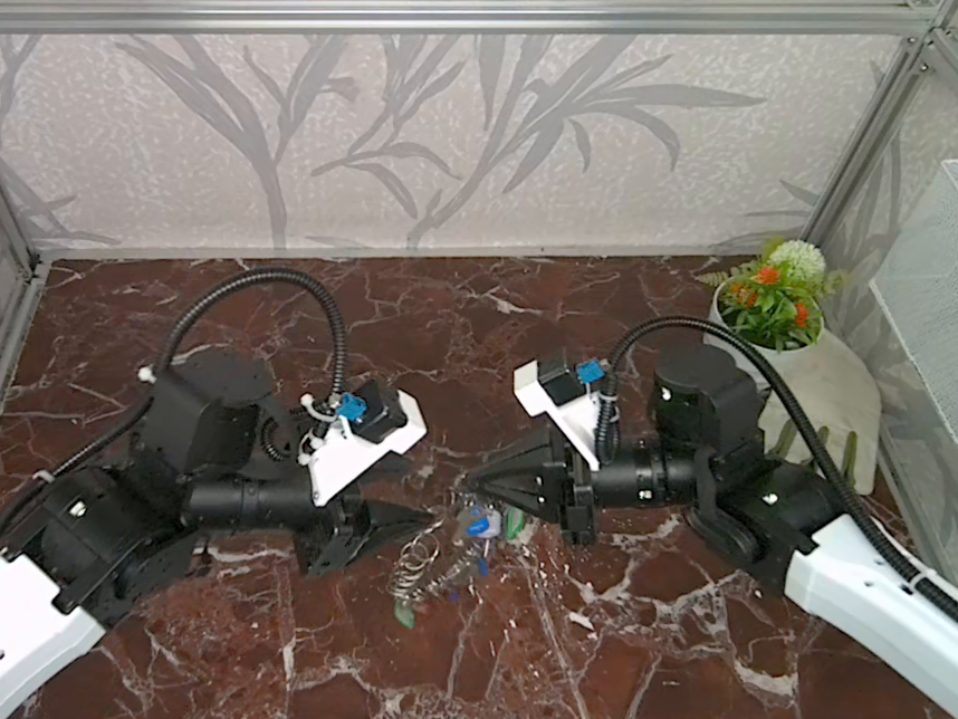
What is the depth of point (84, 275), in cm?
122.8
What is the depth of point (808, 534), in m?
0.543
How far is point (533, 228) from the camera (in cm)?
126.1
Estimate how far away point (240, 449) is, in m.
0.524
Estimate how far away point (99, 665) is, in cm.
85.9
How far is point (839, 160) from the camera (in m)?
1.160
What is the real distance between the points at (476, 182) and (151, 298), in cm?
50.1
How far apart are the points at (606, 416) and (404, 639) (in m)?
0.397
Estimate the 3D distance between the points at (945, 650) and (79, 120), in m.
1.067
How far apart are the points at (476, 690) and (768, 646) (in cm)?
31.6
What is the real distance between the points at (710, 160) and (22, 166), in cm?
97.1
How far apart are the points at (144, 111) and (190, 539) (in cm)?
74.6
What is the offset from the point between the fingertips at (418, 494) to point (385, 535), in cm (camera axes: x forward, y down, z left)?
-3.0, 2.5, 2.5
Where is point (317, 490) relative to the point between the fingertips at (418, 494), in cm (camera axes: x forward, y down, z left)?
-6.9, -1.6, 7.3
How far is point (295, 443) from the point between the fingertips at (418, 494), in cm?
10.5
